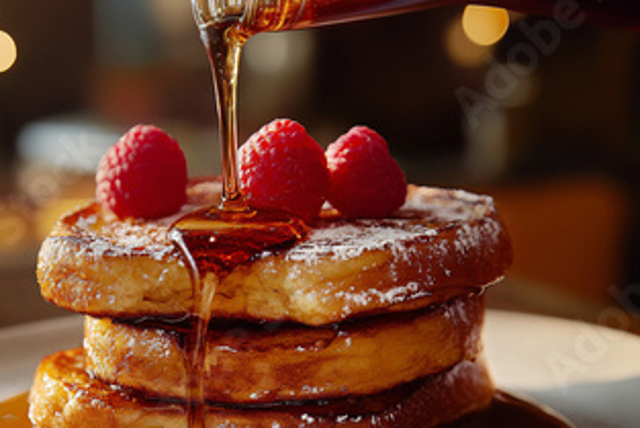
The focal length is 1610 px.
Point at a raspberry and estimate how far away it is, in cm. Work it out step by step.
Position in the image: (285, 170)
Endpoints: (258, 132), (315, 218)
Apparent size = √((315 − 258)² + (218 − 132)²) = 103 px
Actual size ≈ 2.4 cm
Depth = focal length × actual size ÷ apparent size = 1610 × 2.4 ÷ 103 = 37.5 cm
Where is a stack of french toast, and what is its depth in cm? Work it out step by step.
Position in the image: (277, 336)
Endpoints: (43, 361), (481, 316)
Apparent size = √((481 − 43)² + (361 − 316)²) = 440 px
Actual size ≈ 10.0 cm
Depth = focal length × actual size ÷ apparent size = 1610 × 10.0 ÷ 440 = 36.6 cm
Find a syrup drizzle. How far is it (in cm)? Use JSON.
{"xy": [221, 238], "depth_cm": 35.4}
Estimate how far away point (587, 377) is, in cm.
41.3
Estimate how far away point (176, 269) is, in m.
0.36
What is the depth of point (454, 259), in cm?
36.9
